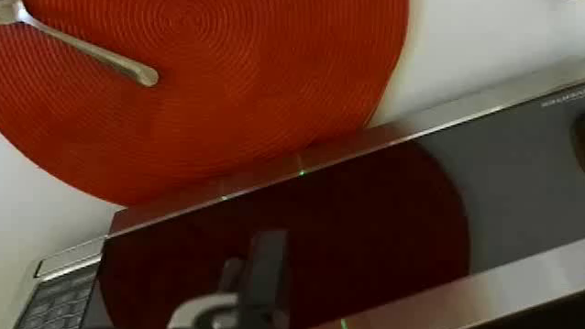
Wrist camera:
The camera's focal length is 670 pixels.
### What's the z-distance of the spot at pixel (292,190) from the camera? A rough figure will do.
~56 cm

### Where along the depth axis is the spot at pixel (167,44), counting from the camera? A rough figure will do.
~58 cm

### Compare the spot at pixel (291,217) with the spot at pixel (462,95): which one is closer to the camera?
the spot at pixel (291,217)

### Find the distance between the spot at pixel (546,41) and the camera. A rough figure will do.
~60 cm

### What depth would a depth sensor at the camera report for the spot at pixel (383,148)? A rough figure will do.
~57 cm

